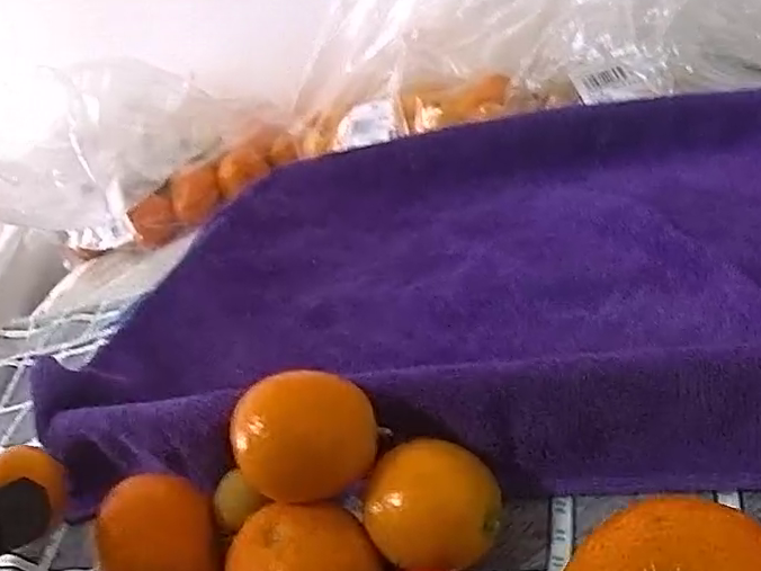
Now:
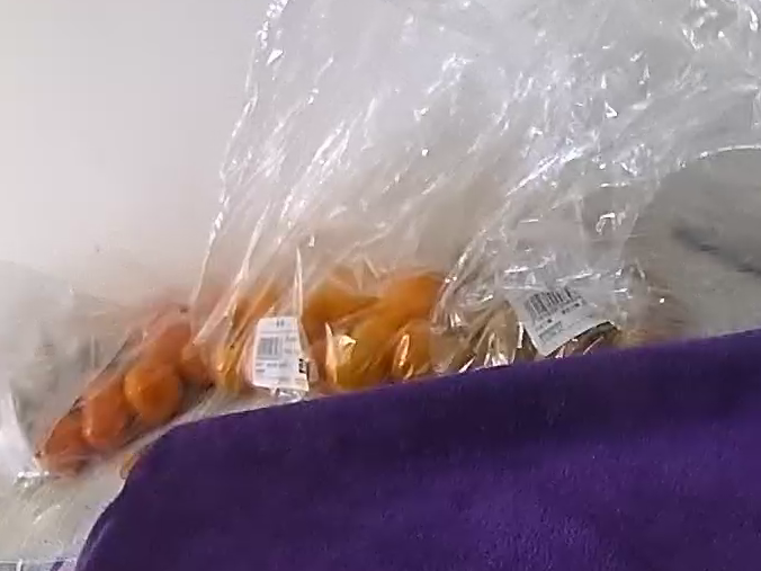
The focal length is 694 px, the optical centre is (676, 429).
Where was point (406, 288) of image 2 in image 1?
[483, 80]
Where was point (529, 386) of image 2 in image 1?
[585, 120]
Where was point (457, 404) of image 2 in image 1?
[528, 133]
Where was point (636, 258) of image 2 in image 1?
[672, 43]
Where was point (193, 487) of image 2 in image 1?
[296, 200]
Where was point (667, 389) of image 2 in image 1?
[689, 124]
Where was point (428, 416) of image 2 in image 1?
[504, 141]
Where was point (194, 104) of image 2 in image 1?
out of view
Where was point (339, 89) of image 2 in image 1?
out of view
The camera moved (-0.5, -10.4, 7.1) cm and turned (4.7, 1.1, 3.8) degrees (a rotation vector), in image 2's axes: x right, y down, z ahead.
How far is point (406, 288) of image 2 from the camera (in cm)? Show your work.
Same point in image 1: (483, 80)
Lens distortion: too large to triangulate
Estimated depth ≈ 31.6 cm
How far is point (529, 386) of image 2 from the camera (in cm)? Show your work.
Same point in image 1: (585, 120)
Lens distortion: too large to triangulate
Estimated depth ≈ 24.7 cm
